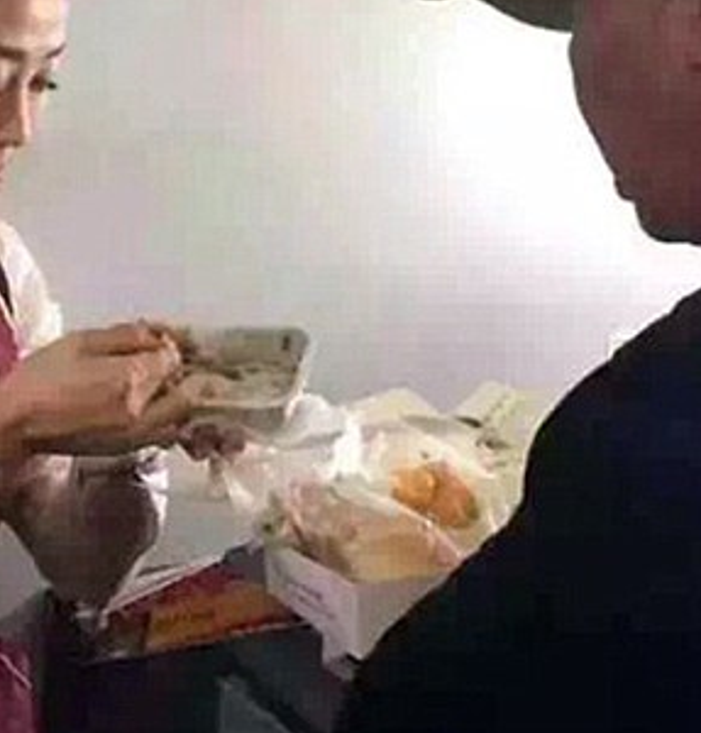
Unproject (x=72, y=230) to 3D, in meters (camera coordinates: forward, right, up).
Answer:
(1.86, -0.24, 0.12)

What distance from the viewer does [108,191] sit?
1873 millimetres

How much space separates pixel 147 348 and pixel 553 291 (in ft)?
3.03

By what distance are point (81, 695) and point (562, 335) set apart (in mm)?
695

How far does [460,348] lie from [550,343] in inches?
4.5

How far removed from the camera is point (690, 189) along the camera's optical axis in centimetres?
110

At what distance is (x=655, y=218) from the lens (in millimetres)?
1136

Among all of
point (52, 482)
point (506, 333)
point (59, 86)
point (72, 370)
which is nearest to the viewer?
point (72, 370)

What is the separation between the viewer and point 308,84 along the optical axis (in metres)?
1.95

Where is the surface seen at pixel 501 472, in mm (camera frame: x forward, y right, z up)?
(1632, 115, -81)

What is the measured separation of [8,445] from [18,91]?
243mm

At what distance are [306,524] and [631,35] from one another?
0.44 m

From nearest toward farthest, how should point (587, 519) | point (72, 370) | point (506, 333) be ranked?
point (587, 519)
point (72, 370)
point (506, 333)

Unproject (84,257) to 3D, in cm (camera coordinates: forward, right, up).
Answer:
(187, -23, 10)

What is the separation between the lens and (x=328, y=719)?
4.15 feet

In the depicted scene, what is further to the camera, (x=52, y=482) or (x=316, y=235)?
(x=316, y=235)

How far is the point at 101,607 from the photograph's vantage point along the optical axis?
162cm

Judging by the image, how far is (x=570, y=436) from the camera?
0.99m

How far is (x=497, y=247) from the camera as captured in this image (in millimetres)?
2115

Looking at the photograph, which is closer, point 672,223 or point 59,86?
point 672,223

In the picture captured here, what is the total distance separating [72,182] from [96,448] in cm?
60

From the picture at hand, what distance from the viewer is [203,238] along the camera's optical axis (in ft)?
6.34

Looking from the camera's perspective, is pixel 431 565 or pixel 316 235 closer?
pixel 431 565
